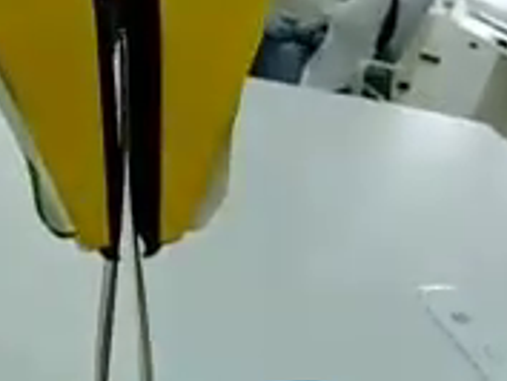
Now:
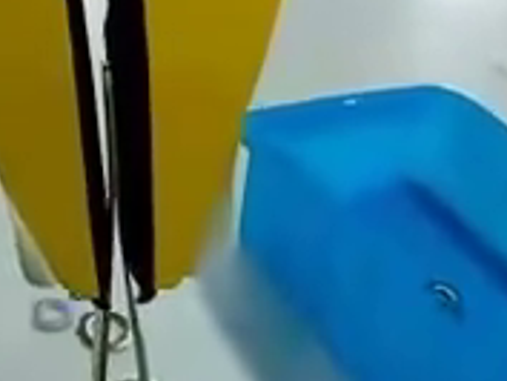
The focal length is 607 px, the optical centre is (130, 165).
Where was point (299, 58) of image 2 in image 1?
[209, 270]
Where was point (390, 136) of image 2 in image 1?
out of view
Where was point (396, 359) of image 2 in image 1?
out of view
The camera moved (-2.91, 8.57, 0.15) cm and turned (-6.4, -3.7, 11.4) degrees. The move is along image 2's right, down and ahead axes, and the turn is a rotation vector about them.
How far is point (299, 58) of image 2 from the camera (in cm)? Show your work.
In image 1: (209, 270)
Lens distortion: too large to triangulate
Depth by eye: about 40.6 cm
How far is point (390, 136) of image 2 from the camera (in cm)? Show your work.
In image 1: out of view, so can't triangulate
Depth by eye: about 25.5 cm
